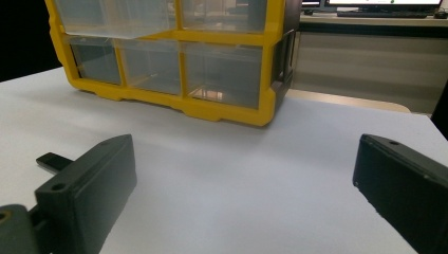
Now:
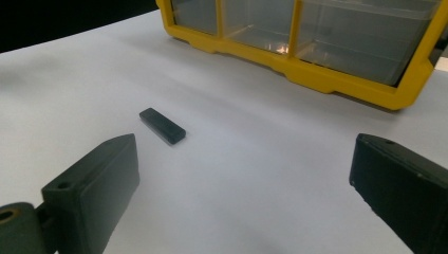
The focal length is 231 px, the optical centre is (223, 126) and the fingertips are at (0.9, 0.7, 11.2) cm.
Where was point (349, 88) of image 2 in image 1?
[230, 114]
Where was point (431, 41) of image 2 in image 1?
[266, 75]
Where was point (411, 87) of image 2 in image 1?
[266, 107]
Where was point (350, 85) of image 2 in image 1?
[230, 112]
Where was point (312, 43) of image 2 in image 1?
[202, 85]
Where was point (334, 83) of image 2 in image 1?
[219, 112]
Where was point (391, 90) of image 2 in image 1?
[255, 111]
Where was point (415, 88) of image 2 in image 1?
[268, 107]
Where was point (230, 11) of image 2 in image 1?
[131, 63]
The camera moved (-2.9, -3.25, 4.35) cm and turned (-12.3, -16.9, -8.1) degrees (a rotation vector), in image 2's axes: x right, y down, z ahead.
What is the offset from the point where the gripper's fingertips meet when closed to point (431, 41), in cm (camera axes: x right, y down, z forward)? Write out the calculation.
Match in image 1: (266, 75)
Lens distortion: small
Corrected for the turn = (266, 75) rotated by (12.3, 16.9, 8.1) degrees = (362, 23)
Shift in x = 362 - 431 = -69 px
Pixels from centre = 362 - 223 = 139 px
Depth = (focal length · move right - pixels from centre · move ahead) / shift = (231 · (-2.9) - 139 · 4.35) / (-69) = (-669.9 - 604.65) / (-69) = -1274.55 / (-69) = 18.5 cm
Right of the camera ≈ 16.8 cm
Down from the camera ≈ -6.9 cm
From the fingertips = (right, down, depth) - fingertips = (16.8, -6.9, 18.5) - (0.9, 0.7, 11.2) = (15.9, -7.6, 7.3) cm
Between the fingers? no
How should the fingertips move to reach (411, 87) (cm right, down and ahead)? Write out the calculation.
Match in image 1: (266, 107)
Lens distortion: small
Corrected for the turn = (266, 107) rotated by (12.3, 16.9, 8.1) degrees = (353, 63)
Shift in x = 353 - 411 = -58 px
Pixels from centre = 353 - 223 = 130 px
Depth = (focal length · move right - pixels from centre · move ahead) / shift = (231 · (-2.9) - 130 · 4.35) / (-58) = (-669.9 - 565.5) / (-58) = -1235.4 / (-58) = 21.3 cm
Right of the camera ≈ 17.6 cm
Down from the camera ≈ -3.7 cm
From the fingertips = (right, down, depth) - fingertips = (17.6, -3.7, 21.3) - (0.9, 0.7, 11.2) = (16.7, -4.4, 10.1) cm
Between the fingers? no
